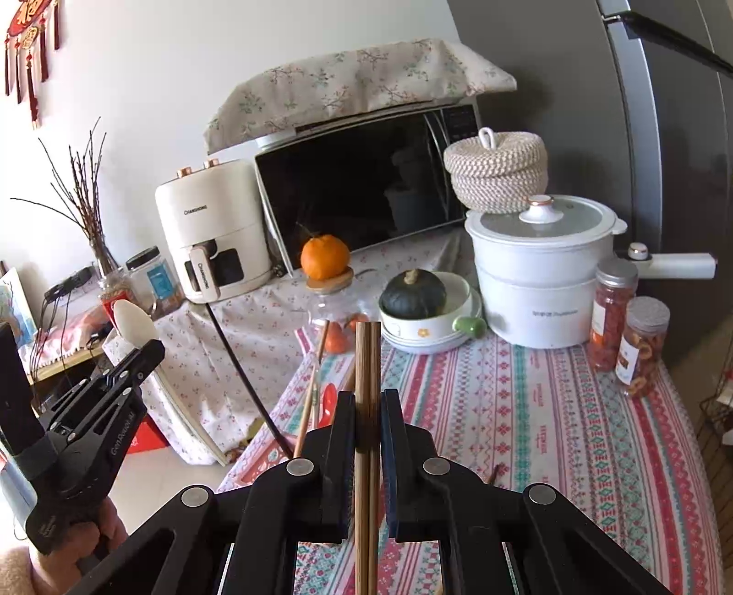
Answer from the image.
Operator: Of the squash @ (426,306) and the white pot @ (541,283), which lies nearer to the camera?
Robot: the white pot
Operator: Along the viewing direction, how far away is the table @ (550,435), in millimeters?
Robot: 342 mm
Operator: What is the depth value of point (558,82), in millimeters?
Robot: 518 mm
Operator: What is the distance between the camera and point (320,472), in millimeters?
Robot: 80 mm
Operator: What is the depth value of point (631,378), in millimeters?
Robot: 322 mm
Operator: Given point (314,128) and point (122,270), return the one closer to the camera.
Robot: point (314,128)
